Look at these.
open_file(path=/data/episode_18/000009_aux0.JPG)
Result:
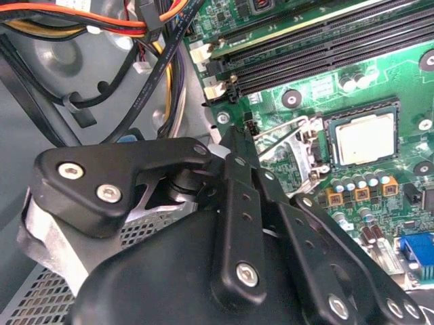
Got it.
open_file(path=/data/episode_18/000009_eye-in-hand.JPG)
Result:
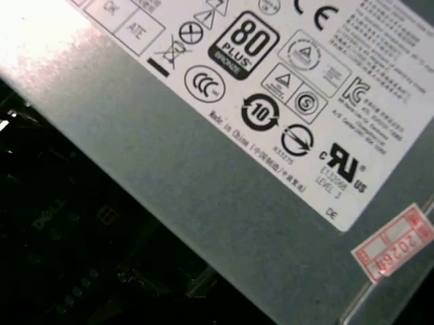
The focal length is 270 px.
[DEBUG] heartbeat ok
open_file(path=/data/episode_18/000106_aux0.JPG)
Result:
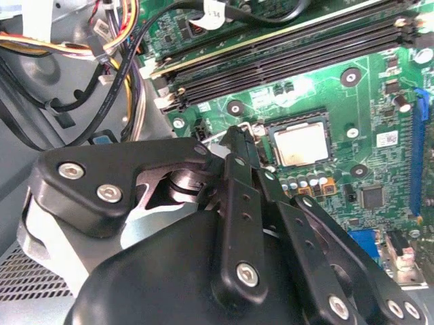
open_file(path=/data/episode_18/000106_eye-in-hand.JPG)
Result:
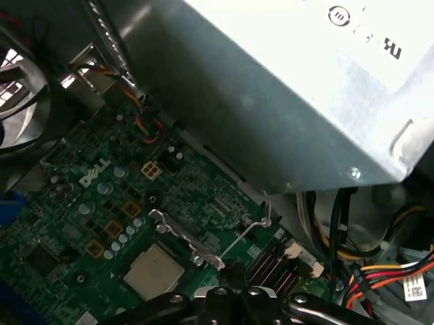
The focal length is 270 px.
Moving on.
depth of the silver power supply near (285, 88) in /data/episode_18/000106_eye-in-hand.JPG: 74 mm.
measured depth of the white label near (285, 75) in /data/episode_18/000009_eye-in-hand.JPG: 50 mm.
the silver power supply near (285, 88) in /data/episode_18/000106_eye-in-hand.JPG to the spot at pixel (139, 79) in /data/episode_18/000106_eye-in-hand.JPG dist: 145 mm.
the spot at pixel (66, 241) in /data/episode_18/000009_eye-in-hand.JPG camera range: 180 mm.
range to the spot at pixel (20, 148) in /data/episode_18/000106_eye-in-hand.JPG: 147 mm.
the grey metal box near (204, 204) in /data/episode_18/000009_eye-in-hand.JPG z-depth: 47 mm.
